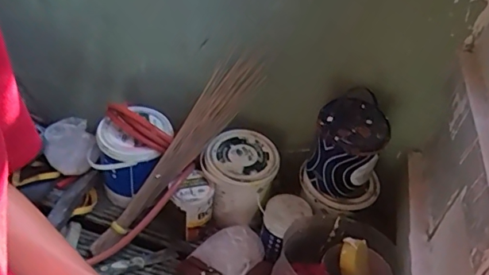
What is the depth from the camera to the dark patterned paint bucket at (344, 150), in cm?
108.7
